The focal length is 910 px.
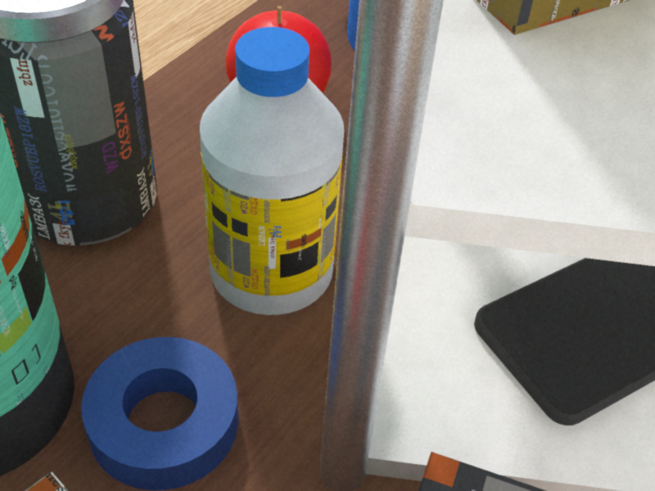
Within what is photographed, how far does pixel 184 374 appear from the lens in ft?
1.317

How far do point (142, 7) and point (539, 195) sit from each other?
211.9 cm

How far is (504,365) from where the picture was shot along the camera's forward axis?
41.6cm

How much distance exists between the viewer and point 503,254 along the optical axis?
0.464 m

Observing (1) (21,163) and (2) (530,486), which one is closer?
(2) (530,486)

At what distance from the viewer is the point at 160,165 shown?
51.7 cm

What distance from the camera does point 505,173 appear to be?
0.923ft

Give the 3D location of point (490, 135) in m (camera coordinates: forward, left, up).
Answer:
(0.293, -0.052, 0.035)

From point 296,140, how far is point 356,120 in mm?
139

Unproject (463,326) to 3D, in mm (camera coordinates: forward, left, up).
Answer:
(433, -64, -38)

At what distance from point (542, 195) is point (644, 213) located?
0.031 metres

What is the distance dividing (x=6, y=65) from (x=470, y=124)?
205 millimetres

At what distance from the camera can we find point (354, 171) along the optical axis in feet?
0.832

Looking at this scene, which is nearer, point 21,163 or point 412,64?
point 412,64

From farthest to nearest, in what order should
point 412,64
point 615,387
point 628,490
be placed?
1. point 615,387
2. point 628,490
3. point 412,64

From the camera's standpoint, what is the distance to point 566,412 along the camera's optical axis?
39.4 cm

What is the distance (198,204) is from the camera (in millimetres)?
497
